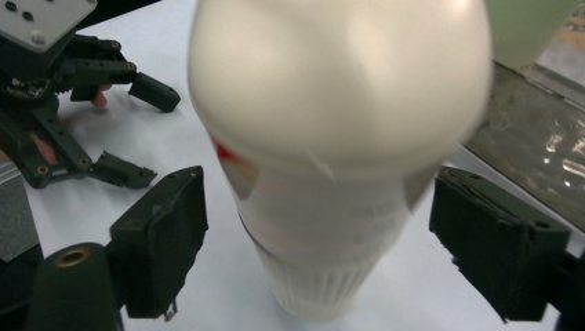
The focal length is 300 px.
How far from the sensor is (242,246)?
8.17 inches

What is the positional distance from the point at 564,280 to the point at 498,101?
17.2 centimetres

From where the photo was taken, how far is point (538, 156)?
196 millimetres

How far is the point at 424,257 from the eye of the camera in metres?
0.198

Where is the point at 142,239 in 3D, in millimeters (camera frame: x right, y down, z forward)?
(-32, 16, 63)

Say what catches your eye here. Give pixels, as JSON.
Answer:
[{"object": "bottle", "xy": [338, 104]}]

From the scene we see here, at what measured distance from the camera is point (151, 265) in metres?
0.065

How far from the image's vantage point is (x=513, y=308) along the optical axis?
0.068m

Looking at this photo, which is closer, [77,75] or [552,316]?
[552,316]

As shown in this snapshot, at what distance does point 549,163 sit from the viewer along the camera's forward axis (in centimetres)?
19.3

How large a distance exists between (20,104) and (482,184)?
253 mm

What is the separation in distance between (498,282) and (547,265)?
11mm

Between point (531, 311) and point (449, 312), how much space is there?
13.0 cm

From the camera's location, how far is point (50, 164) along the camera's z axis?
0.188 m

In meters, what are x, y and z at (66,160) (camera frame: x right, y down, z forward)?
(-0.148, -0.003, 0.195)

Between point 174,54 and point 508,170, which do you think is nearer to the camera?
point 508,170

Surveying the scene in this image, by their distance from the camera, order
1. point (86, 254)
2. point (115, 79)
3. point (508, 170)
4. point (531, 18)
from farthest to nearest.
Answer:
point (115, 79), point (508, 170), point (531, 18), point (86, 254)

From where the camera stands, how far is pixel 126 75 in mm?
256
